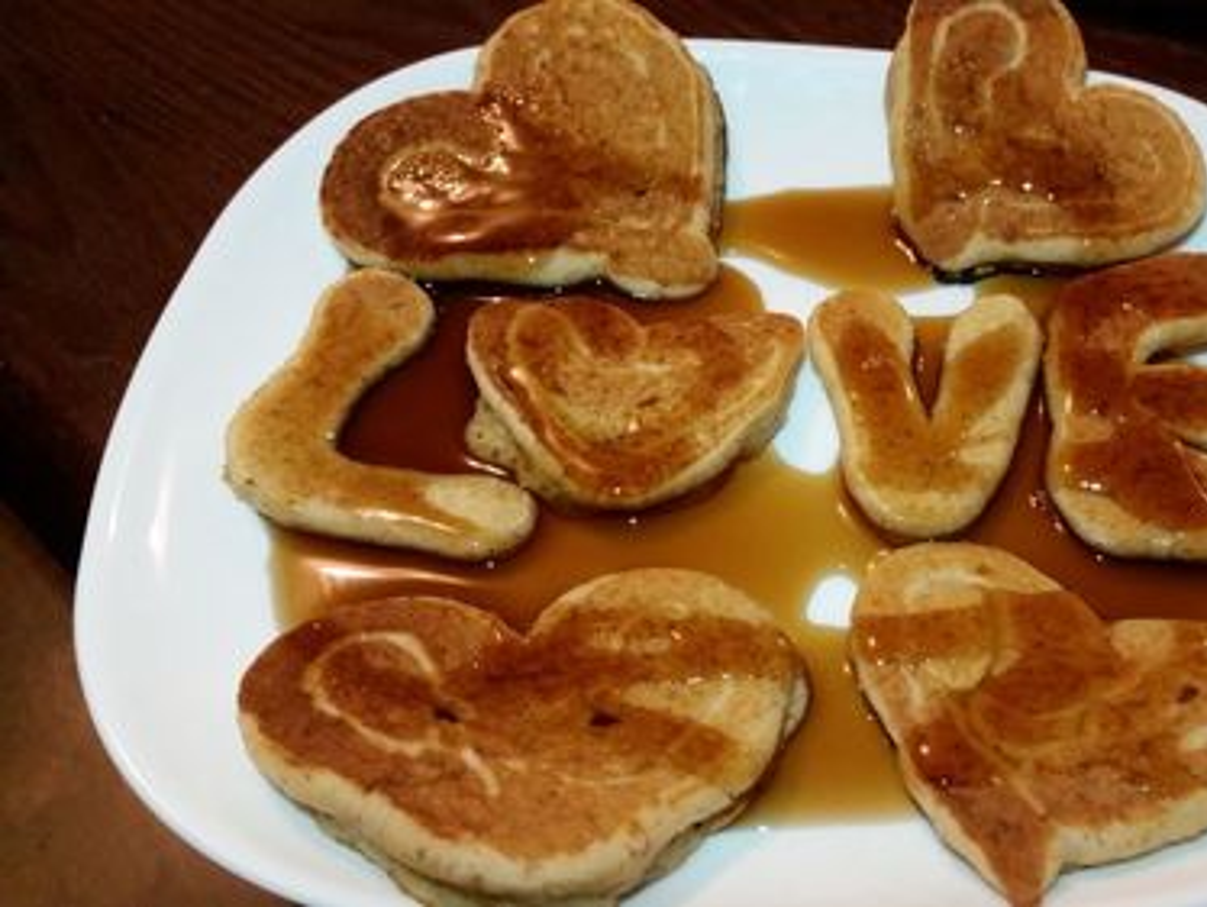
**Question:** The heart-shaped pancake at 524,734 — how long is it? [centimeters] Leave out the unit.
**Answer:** 10.3

